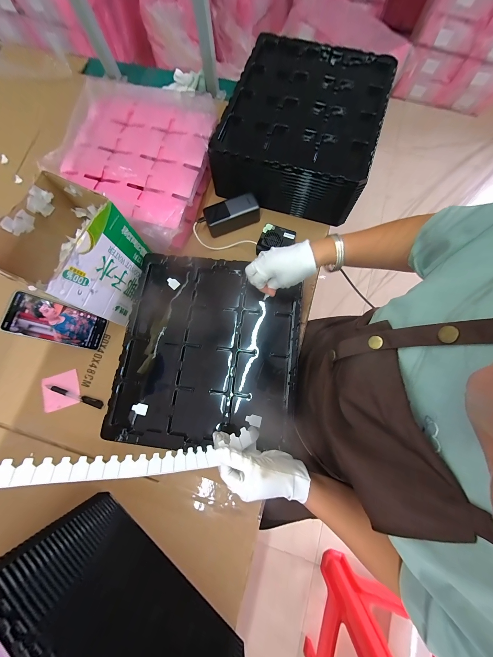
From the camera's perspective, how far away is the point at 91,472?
1.091 feet

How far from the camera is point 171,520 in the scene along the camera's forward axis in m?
0.448

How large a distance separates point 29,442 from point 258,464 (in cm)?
49.3

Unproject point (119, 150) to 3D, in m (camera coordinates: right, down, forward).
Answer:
(-0.294, -0.412, 0.534)

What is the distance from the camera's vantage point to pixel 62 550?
331mm

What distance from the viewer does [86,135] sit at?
53.9 centimetres

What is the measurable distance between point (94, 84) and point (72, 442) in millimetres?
819

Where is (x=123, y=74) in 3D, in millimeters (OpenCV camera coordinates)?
(-385, -796, 723)

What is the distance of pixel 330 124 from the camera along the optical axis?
1.665 feet

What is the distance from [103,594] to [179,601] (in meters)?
0.129

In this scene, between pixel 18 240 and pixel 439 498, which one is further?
pixel 18 240

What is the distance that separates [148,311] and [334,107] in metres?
0.616

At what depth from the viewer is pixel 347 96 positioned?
1.705 ft

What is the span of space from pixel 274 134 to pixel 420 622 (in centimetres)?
80.1

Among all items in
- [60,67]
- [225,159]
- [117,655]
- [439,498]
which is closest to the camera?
[439,498]

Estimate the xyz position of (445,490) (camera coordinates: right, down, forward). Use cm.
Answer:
(18.5, 15.0, 21.4)

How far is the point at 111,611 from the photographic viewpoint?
313 mm

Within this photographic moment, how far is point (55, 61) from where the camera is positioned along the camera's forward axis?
702 millimetres

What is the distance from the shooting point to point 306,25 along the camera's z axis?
1.441 meters

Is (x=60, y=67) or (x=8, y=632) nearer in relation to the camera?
(x=8, y=632)

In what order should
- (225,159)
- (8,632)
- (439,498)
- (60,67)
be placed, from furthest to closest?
1. (60,67)
2. (225,159)
3. (8,632)
4. (439,498)

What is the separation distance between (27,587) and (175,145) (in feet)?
2.554
